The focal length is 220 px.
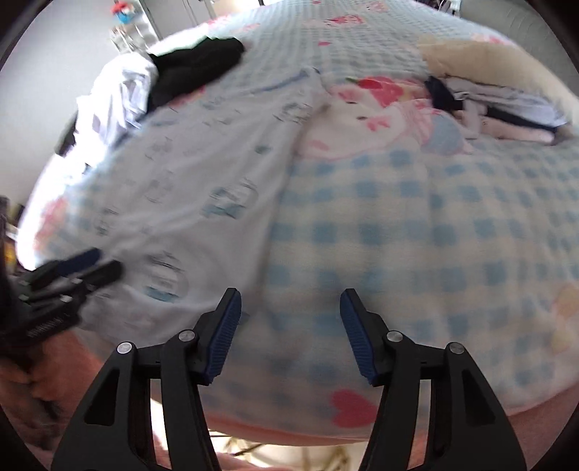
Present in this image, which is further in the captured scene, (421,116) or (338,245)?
(421,116)

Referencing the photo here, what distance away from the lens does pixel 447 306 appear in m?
0.10

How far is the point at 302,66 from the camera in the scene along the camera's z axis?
0.26 meters

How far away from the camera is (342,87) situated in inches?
8.45

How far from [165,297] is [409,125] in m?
0.24

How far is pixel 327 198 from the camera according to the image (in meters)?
0.14

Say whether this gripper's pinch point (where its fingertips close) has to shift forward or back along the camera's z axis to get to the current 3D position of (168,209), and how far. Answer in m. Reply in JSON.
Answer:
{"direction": "forward", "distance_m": 0.028}

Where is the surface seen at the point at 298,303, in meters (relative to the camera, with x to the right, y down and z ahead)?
(0.005, 0.038, 0.120)

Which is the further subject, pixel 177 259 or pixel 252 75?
pixel 252 75

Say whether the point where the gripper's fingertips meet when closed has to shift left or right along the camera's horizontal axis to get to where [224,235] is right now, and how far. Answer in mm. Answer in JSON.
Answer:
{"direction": "left", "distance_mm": 42}

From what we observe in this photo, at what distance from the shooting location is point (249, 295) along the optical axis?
0.13 metres

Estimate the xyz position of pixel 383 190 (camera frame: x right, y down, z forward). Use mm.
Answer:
(62, -29, 133)

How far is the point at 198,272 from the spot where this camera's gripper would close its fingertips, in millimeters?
59

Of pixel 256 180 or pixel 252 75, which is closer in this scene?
pixel 256 180

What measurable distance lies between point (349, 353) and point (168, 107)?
0.38 meters

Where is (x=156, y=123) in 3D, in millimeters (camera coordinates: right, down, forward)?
(-185, -156, 242)

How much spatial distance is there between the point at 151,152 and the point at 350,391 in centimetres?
28.1

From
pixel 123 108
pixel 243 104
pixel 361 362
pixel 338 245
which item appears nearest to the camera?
pixel 361 362

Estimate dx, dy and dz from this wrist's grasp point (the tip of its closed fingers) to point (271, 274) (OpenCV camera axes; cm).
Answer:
(-1.1, -1.3, 0.0)

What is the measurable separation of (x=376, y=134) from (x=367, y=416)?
7.99 inches

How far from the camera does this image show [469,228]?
0.353 feet

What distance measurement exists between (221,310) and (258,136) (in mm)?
145

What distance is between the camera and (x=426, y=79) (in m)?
0.23

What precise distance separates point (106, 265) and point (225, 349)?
126 mm

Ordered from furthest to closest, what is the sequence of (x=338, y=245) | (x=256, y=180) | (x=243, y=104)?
(x=243, y=104) > (x=256, y=180) > (x=338, y=245)

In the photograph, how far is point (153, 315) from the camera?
0.12 m

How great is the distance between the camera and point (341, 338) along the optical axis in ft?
0.35
